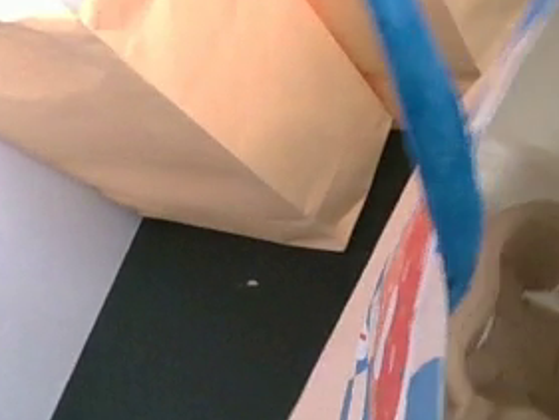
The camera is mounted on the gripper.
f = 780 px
> Compared with the surface at [86, 327], is the surface at [154, 162] closer to the camera?
[A] Yes
[B] No
[A]
> Quick check: how far is the surface at [154, 162] from the surface at [516, 323]?
[A] 10.7 inches
[B] 4.9 inches
[C] 2.3 inches
[A]
> 60 inches — is the surface at [94, 397] closer than that to the camera?
[A] No
[B] Yes
[B]
